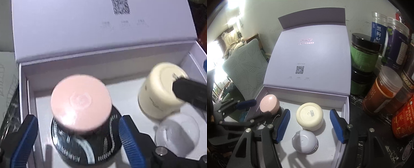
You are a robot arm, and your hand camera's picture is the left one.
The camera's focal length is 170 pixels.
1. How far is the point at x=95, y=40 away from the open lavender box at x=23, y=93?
3 inches.
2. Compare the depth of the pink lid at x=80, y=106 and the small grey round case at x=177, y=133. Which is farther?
The small grey round case.
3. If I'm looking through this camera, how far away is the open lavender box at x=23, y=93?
5 inches.
